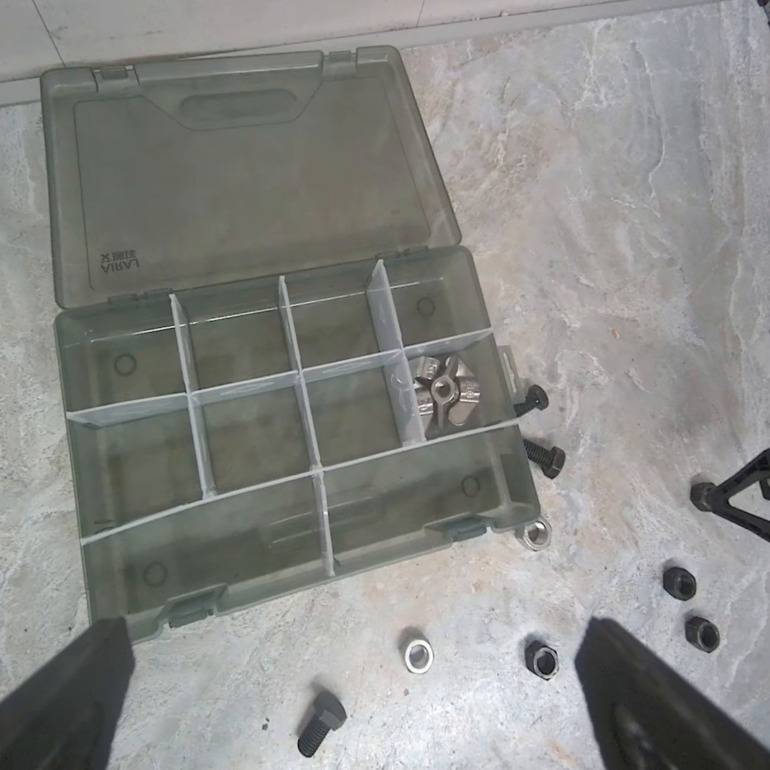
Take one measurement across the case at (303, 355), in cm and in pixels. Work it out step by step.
True size ~ 40.9 cm
Edge pixels: (268, 56), (330, 580)
Size in the image = sqrt((330 - 268)**2 + (580 - 56)**2) = 528 px
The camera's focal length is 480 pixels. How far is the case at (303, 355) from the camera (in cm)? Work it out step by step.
Depth = focal length * true size / size in the image = 480 * 40.9 / 528 = 37.2 cm
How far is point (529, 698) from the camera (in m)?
0.364
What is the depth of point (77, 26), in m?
0.383
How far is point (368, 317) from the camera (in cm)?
39.7
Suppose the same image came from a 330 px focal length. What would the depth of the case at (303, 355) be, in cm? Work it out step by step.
Depth = focal length * true size / size in the image = 330 * 40.9 / 528 = 25.6 cm
